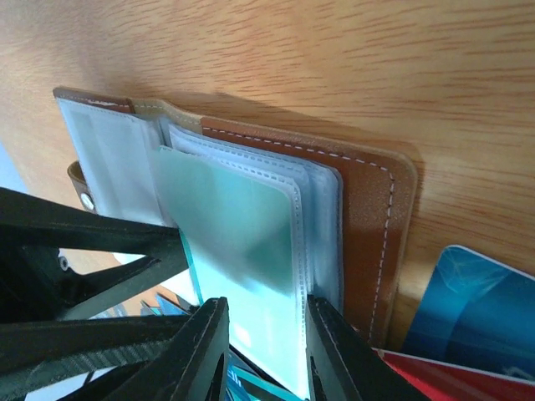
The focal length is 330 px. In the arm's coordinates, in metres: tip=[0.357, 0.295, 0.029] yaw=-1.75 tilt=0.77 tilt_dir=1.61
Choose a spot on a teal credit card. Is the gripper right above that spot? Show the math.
Teal credit card: at (242, 259)
Going straight down, the gripper lands at: (283, 300)
Error right in the picture ≈ -0.016 m
Error up in the picture ≈ 0.006 m
Picture right, in the arm's axes = (cos(yaw), sin(yaw)) = (cos(-1.75), sin(-1.75)) = (-0.178, -0.984)
Picture up, in the arm's axes = (-sin(yaw), cos(yaw)) = (0.984, -0.178)
Move = error right × picture right + error up × picture up = -0.016 × (-0.178, -0.984) + 0.006 × (0.984, -0.178) = (0.009, 0.015) m
New position = tip + move = (0.357, 0.295) + (0.009, 0.015) = (0.366, 0.310) m
Distance to move = √(0.009² + 0.015²) = 0.017 m
Lined up (within 0.02 m)? 0.017 < 0.02, so yes
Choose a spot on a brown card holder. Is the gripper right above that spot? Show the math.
Brown card holder: at (368, 217)
Going straight down, the gripper lands at: (283, 300)
Error right in the picture ≈ 0.018 m
Error up in the picture ≈ 0.037 m
Picture right, in the arm's axes = (cos(yaw), sin(yaw)) = (cos(-1.75), sin(-1.75)) = (-0.178, -0.984)
Picture up, in the arm's axes = (-sin(yaw), cos(yaw)) = (0.984, -0.178)
Move = error right × picture right + error up × picture up = 0.018 × (-0.178, -0.984) + 0.037 × (0.984, -0.178) = (0.033, -0.024) m
New position = tip + move = (0.357, 0.295) + (0.033, -0.024) = (0.390, 0.271) m
Distance to move = √(0.033² + (-0.024)²) = 0.041 m
Lined up (within 0.02 m)? 0.041 ≥ 0.02, so no
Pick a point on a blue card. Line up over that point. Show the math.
Blue card: at (468, 309)
Going straight down, the gripper lands at: (283, 300)
Error right in the picture ≈ 0.042 m
Error up in the picture ≈ 0.026 m (as if seen from straight overhead; perspective puts the point's pixel below the landing spot)
Picture right, in the arm's axes = (cos(yaw), sin(yaw)) = (cos(-1.75), sin(-1.75)) = (-0.178, -0.984)
Picture up, in the arm's axes = (-sin(yaw), cos(yaw)) = (0.984, -0.178)
Move = error right × picture right + error up × picture up = 0.042 × (-0.178, -0.984) + 0.026 × (0.984, -0.178) = (0.018, -0.046) m
New position = tip + move = (0.357, 0.295) + (0.018, -0.046) = (0.375, 0.249) m
Distance to move = √(0.018² + (-0.046)²) = 0.049 m
Lined up before the move (within 0.02 m)? 0.049 ≥ 0.02, so no
